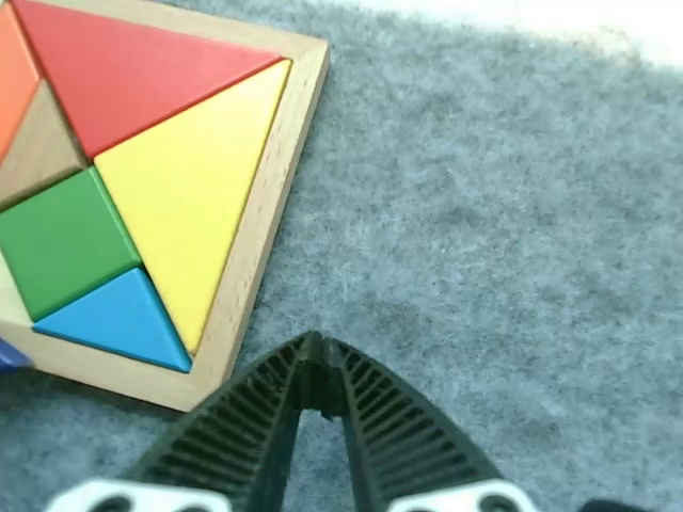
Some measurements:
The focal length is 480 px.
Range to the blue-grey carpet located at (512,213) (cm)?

It's roughly 14.6 cm from the lens.

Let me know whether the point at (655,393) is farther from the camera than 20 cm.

no

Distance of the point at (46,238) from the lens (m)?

The depth is 0.136 m.

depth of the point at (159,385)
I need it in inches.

It's about 5.1 in away.

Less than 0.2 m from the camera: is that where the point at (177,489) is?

yes

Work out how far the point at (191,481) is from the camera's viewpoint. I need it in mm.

I'd say 79 mm.

